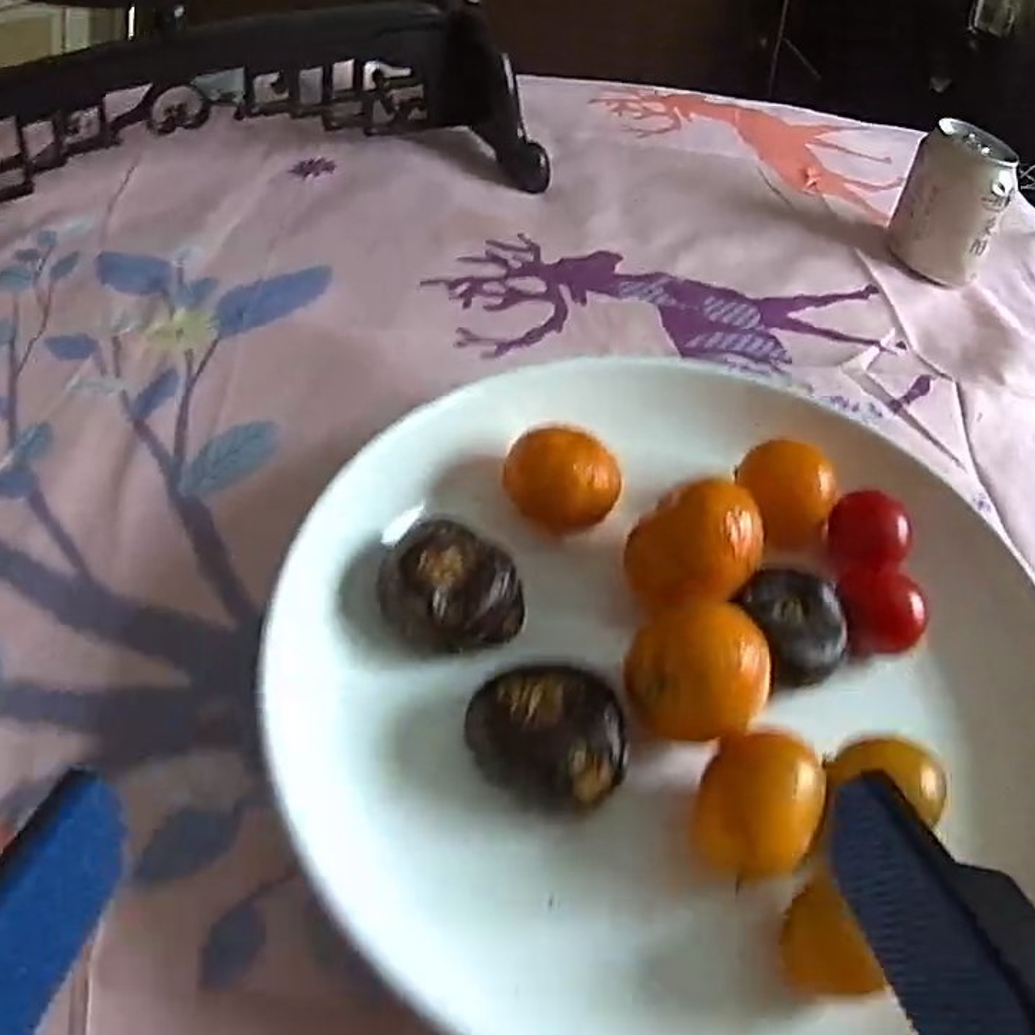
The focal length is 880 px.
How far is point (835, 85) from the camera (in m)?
1.00
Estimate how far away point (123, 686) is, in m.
0.25
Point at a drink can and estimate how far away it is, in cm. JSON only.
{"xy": [959, 182], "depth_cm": 41.3}
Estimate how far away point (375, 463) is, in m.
0.27
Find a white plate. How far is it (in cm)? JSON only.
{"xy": [571, 951], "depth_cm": 20.1}
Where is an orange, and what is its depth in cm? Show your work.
Position in the image: (698, 674)
Edge pixels: (696, 605), (696, 741)
Apparent size = 741 − 605 = 136 px
Physical size ≈ 3.6 cm
Distance = focal length × physical size / apparent size = 880 × 3.6 / 136 = 23.3 cm
